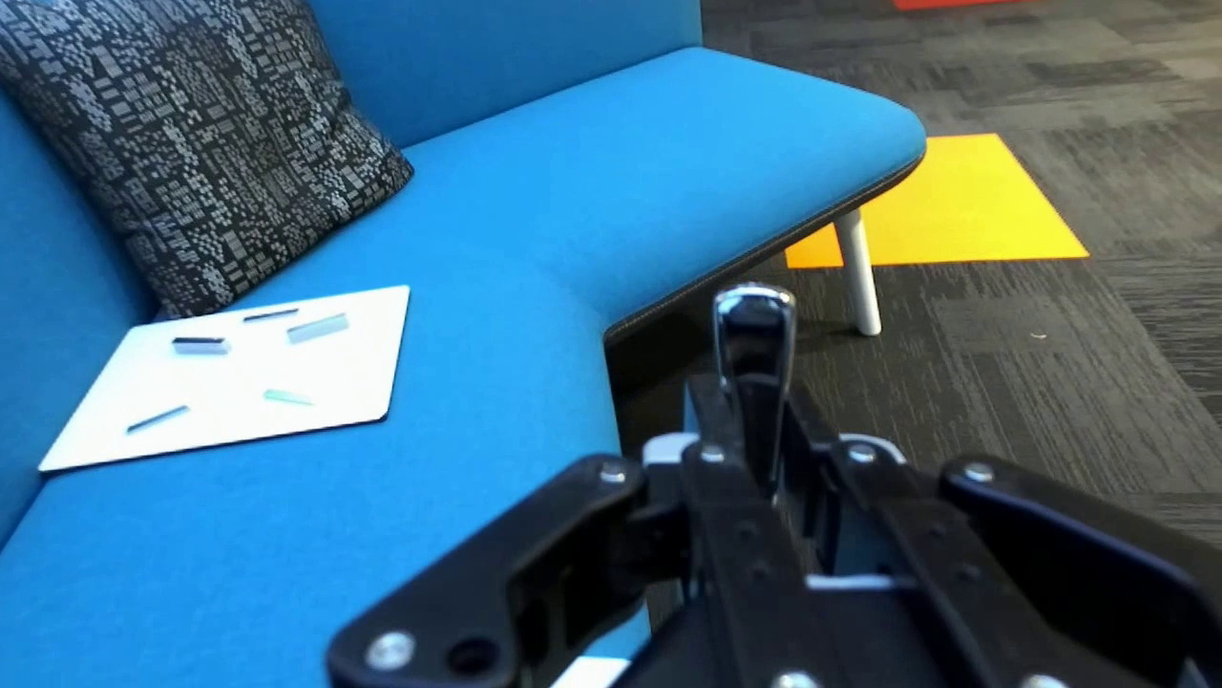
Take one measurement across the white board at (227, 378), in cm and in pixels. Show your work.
Real size: about 30.6 cm
Edge pixels: (82, 401), (399, 351)
Apparent size = sqrt((399 - 82)^2 + (401 - 351)^2) = 321 px
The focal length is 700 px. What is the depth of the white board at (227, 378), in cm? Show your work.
Distance from the camera = focal length * real size / apparent size = 700 * 30.6 / 321 = 66.7 cm
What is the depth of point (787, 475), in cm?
15.3
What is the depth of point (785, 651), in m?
0.073
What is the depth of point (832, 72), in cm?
244.0
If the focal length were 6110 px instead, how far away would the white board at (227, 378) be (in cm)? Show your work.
Distance from the camera = focal length * real size / apparent size = 6110 * 30.6 / 321 = 582.4 cm
